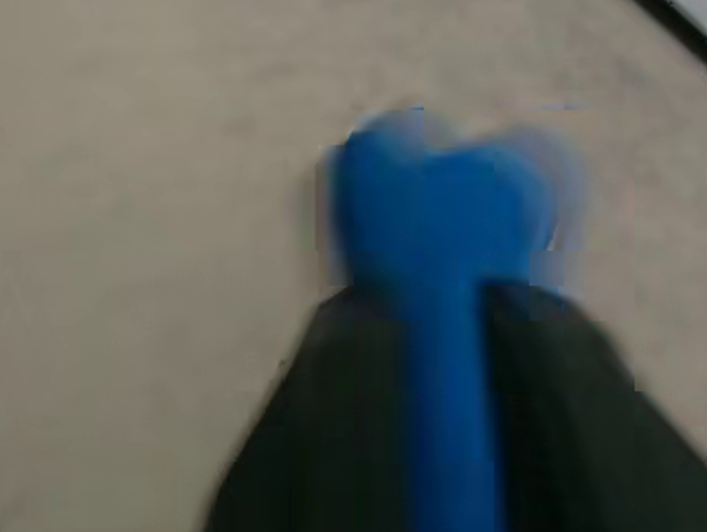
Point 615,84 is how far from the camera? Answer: 19.9 centimetres
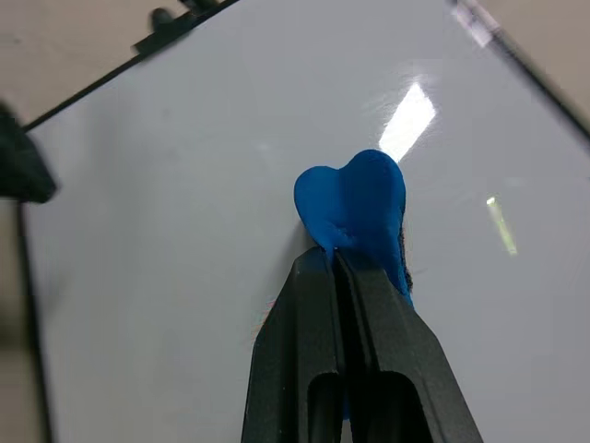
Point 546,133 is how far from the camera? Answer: 12.0 centimetres
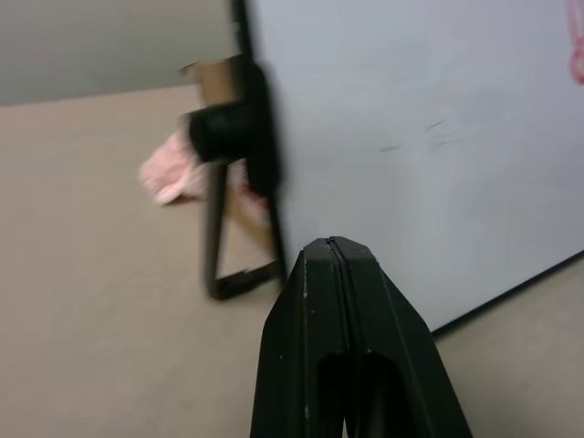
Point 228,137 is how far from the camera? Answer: 9.3 centimetres
